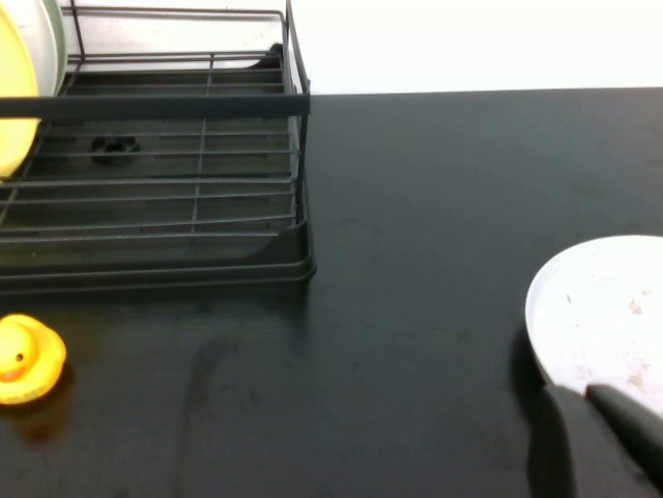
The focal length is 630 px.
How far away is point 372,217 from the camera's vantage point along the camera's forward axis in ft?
1.66

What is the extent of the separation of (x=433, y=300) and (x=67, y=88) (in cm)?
43.2

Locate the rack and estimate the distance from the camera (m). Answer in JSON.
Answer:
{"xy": [155, 107], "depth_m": 0.358}

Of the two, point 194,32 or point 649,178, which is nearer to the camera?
point 649,178

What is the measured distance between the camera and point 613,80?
74.7 centimetres

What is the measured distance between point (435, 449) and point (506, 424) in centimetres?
4.7

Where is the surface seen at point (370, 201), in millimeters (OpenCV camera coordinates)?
(34, -51, 521)

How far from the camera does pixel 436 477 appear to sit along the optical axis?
33.8 centimetres

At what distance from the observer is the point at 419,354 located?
401mm

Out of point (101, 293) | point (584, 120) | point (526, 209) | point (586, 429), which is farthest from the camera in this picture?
point (584, 120)

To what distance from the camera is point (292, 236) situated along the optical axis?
445mm

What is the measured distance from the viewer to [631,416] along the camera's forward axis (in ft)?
0.33

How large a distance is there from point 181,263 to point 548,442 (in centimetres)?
35.6

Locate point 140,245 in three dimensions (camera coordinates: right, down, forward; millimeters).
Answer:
(-135, -12, 452)

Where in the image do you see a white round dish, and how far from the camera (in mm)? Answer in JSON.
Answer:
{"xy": [611, 311], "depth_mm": 427}

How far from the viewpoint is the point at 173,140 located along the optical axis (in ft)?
1.86

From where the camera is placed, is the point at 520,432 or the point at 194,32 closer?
the point at 520,432

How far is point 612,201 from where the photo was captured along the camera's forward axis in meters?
0.54

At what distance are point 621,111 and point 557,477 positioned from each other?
0.66 metres
